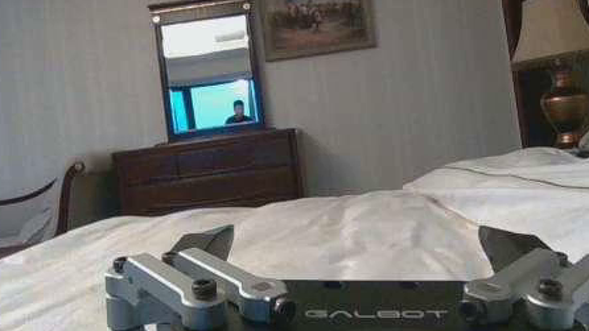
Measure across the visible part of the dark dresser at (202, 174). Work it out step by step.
True size ~ 112.2 cm
Edges: (119, 185), (298, 163)
Size in pixels = sqrt((298 - 119)**2 + (185 - 163)**2) = 180 px
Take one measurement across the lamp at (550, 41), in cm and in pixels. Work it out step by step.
True size ~ 57.1 cm
Edges: (528, 0), (588, 109)
Size in pixels = sqrt((588 - 528)**2 + (109 - 0)**2) = 124 px
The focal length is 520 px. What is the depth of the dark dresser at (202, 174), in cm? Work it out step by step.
Distance from the camera = focal length * true size / size in pixels = 520 * 112.2 / 180 = 324.1 cm
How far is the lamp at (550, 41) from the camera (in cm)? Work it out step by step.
Distance from the camera = focal length * true size / size in pixels = 520 * 57.1 / 124 = 239.5 cm
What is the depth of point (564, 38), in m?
2.256
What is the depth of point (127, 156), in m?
3.191
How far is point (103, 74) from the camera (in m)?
3.680
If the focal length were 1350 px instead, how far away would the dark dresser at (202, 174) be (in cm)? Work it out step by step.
Distance from the camera = focal length * true size / size in pixels = 1350 * 112.2 / 180 = 841.5 cm
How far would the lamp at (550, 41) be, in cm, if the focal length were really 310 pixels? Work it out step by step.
Distance from the camera = focal length * true size / size in pixels = 310 * 57.1 / 124 = 142.8 cm
